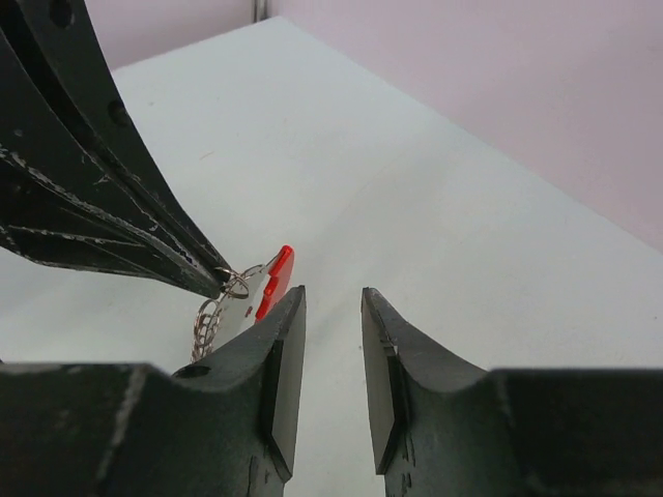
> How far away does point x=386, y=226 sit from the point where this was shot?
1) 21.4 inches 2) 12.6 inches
1
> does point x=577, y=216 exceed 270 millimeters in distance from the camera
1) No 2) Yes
2
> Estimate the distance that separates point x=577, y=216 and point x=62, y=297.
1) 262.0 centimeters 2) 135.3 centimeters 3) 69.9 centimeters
3
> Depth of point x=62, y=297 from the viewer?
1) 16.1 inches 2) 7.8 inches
1
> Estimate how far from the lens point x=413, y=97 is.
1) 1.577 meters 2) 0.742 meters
2
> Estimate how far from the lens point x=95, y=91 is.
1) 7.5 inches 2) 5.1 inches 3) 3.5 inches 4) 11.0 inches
2
